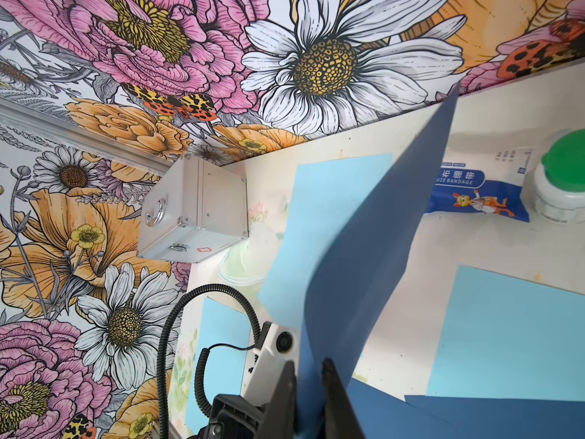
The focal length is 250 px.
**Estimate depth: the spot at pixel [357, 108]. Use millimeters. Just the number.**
411

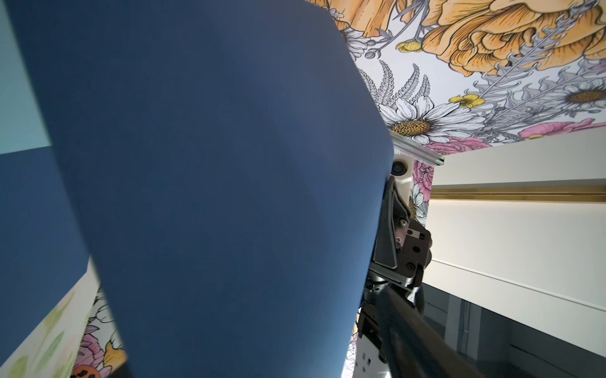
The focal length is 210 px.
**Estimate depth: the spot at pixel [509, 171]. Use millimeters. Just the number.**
1360

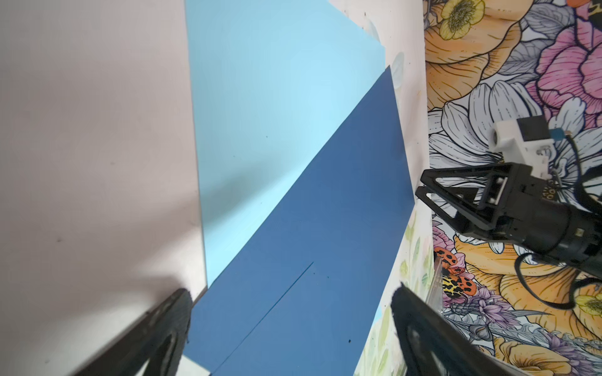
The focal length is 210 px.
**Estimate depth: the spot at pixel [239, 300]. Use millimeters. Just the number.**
117

